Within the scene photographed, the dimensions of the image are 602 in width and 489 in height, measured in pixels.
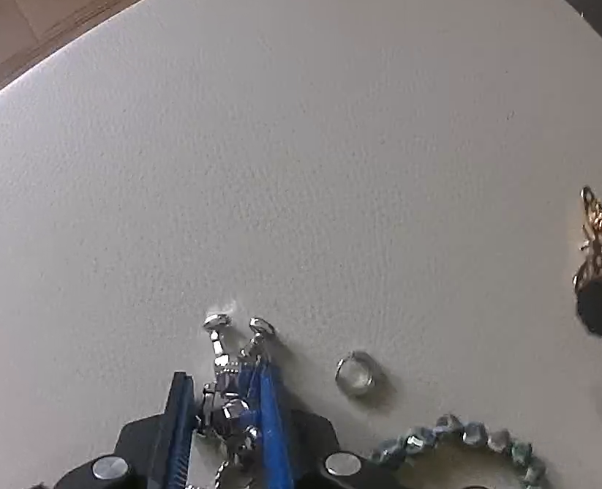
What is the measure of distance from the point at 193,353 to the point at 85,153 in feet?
0.24

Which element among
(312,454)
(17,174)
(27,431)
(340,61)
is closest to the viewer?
(312,454)

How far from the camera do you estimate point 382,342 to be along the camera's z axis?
12.2cm

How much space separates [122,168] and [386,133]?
0.08m

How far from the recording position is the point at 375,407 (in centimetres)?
11.7

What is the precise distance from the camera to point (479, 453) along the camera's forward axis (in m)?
0.11

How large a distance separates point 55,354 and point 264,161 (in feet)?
0.28

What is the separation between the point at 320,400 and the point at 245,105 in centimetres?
9.2

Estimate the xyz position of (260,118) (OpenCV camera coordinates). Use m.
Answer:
(-0.012, -0.040, 0.138)

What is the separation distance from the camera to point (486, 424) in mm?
117

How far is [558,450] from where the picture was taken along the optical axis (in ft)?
0.38

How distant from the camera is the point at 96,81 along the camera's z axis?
13.8cm

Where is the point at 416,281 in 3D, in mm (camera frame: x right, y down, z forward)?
(34, 10, 128)

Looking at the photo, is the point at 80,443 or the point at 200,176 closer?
the point at 80,443

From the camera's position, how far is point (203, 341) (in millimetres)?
118

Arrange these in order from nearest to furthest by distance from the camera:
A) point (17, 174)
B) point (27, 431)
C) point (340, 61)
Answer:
1. point (27, 431)
2. point (17, 174)
3. point (340, 61)

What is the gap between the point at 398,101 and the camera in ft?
0.47

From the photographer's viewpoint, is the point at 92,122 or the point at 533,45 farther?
the point at 533,45

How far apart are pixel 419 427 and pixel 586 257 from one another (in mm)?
84

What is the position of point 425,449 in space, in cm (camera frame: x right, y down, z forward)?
(3.6, 5.5, 11.2)

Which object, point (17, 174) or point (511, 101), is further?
point (511, 101)

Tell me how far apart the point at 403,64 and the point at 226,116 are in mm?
66

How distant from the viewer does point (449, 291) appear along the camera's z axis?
0.13 metres
